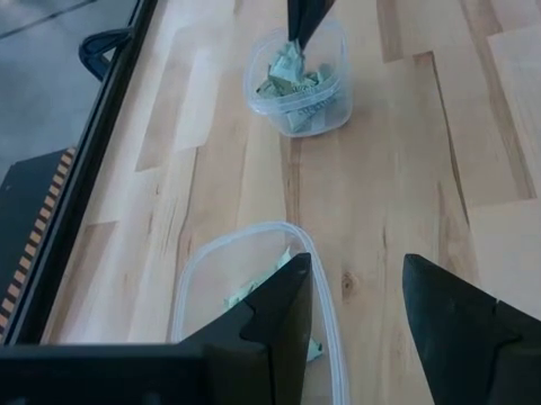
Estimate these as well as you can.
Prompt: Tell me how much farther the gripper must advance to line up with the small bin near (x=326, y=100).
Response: 19.6 cm

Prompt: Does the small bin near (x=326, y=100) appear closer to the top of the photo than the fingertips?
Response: Yes

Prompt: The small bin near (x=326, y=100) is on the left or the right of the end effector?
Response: Left

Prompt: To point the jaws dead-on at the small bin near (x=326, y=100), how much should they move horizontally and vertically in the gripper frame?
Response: 1.0 cm left, then 3.6 cm up

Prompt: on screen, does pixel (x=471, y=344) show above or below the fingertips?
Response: Below

